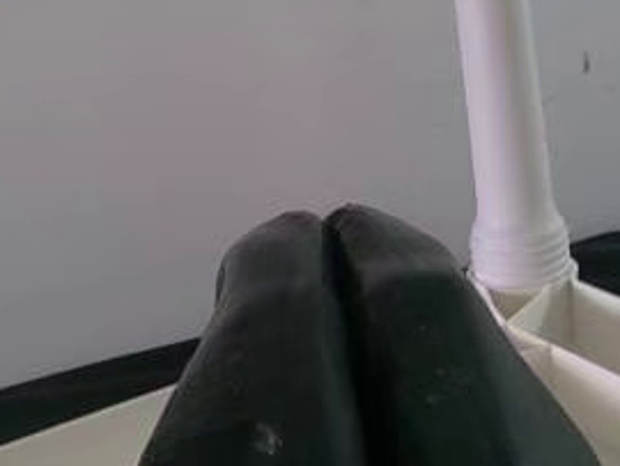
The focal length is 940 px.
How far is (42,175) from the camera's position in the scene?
518 mm

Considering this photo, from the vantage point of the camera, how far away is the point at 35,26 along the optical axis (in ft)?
1.629

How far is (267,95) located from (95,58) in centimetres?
10.2

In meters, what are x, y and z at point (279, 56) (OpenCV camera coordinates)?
(-0.019, -0.103, 0.538)

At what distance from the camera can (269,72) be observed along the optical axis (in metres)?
0.539

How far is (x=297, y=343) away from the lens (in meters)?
0.068

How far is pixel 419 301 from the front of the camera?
0.072m

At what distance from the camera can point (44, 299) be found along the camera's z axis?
1.759ft

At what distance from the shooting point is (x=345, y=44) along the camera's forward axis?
547 mm

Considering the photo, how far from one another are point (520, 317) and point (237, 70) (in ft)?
0.704

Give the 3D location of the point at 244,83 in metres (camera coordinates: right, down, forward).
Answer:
(-0.039, -0.086, 0.537)

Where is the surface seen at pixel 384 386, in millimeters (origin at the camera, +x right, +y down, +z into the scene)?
(5, 11, 66)

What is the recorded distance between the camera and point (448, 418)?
0.204 ft

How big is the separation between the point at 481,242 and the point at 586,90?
18.2 centimetres

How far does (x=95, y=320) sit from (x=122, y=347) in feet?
0.081

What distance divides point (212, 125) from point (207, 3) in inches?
2.75

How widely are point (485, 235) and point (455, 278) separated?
40.9cm

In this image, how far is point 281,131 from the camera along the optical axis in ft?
1.806
